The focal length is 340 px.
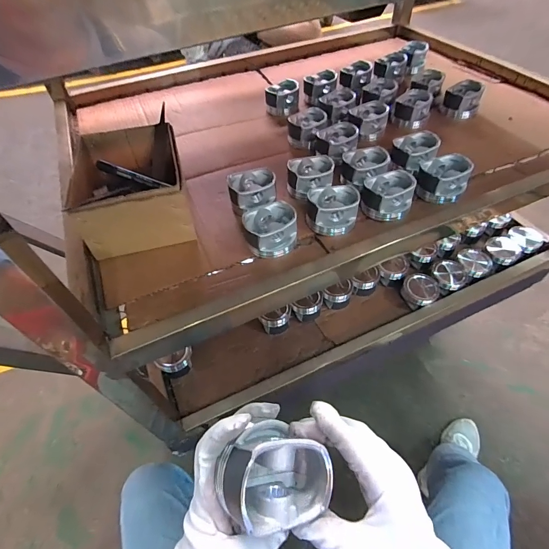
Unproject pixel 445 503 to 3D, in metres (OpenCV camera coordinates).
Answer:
(0.292, 0.391, 0.575)

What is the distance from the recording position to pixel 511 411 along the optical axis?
1096 mm

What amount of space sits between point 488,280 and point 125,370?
77.2 cm

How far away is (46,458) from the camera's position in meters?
1.10

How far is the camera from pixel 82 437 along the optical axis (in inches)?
43.50

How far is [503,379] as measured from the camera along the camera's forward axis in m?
1.18

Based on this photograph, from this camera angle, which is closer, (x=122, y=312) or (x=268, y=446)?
(x=268, y=446)

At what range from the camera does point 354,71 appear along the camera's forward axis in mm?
778

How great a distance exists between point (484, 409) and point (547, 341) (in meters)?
0.36

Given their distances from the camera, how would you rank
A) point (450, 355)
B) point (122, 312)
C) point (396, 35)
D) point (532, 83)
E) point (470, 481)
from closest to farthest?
point (122, 312) < point (470, 481) < point (532, 83) < point (396, 35) < point (450, 355)

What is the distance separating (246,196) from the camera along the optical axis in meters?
0.52

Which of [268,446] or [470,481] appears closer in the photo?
[268,446]

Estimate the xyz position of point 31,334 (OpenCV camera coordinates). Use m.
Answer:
(-0.210, 0.052, 0.291)

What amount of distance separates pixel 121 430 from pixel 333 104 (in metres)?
1.20

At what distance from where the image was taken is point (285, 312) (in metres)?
0.73

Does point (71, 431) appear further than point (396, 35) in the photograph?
Yes

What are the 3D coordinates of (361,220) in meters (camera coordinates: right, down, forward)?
(0.136, -0.085, 0.528)

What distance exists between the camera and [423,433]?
1.07 metres

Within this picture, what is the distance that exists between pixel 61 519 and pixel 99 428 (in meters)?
0.25

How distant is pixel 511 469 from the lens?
1.02 meters

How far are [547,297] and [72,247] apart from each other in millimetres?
1667

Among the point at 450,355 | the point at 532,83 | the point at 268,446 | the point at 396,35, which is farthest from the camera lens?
the point at 450,355

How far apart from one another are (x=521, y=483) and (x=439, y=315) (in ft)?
2.27
